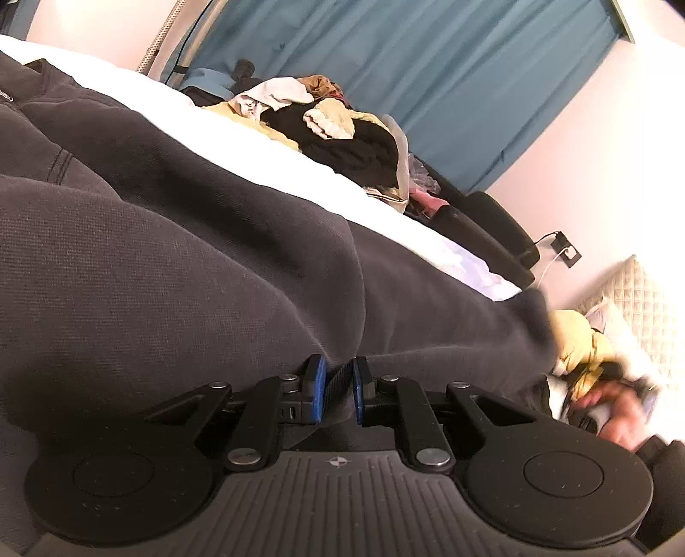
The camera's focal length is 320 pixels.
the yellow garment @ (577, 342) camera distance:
0.7 m
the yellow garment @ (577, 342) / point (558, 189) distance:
1.0 m
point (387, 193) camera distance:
1.1 m
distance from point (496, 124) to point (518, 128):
0.2 m
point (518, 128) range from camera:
1.5 m
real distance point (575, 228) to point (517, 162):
0.6 m
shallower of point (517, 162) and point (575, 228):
point (575, 228)
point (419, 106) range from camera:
1.3 m
